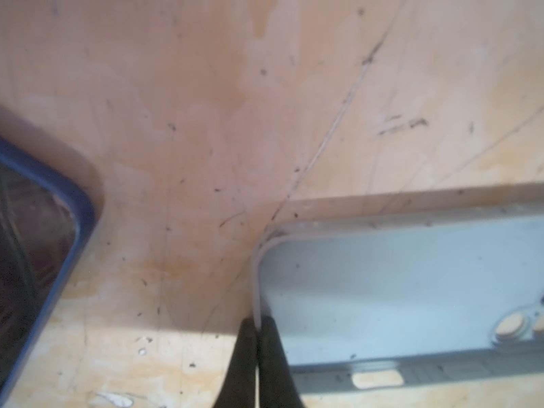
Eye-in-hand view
Operator: How far is the spot at pixel (148, 184) from where the picture was taken?
Robot: About 7.2 centimeters.
Operator: How much distance separates the camera from the spot at pixel (255, 302)?
Robot: About 9.0 centimeters.
Operator: how far is the spot at pixel (403, 217) from the spot at pixel (430, 22) in real life
Robot: About 5.6 centimeters.
Operator: From where this photo was taken, how far away is the blue case at (421, 282)?
Robot: About 9.6 centimeters.
Operator: Which is nearer to the camera, would you say: the spot at pixel (363, 203) or the spot at pixel (487, 352)?
Robot: The spot at pixel (363, 203).
Operator: How far is the spot at pixel (403, 217) from me, looking through this camera?
Robot: About 8.7 centimeters.
Operator: Estimate the real-world distance between the blue case at (421, 282) and the spot at pixel (487, 352).
Robot: About 5.9 centimeters.
